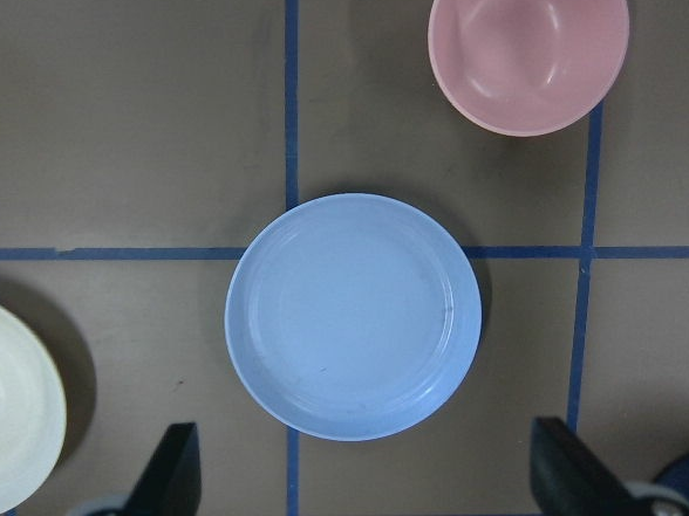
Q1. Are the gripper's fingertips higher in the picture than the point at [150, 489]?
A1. yes

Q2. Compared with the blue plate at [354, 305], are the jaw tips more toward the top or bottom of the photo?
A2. bottom

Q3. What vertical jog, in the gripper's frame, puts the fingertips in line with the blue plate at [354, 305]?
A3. down by 3.2 centimeters

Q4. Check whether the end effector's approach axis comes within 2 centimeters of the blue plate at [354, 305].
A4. no

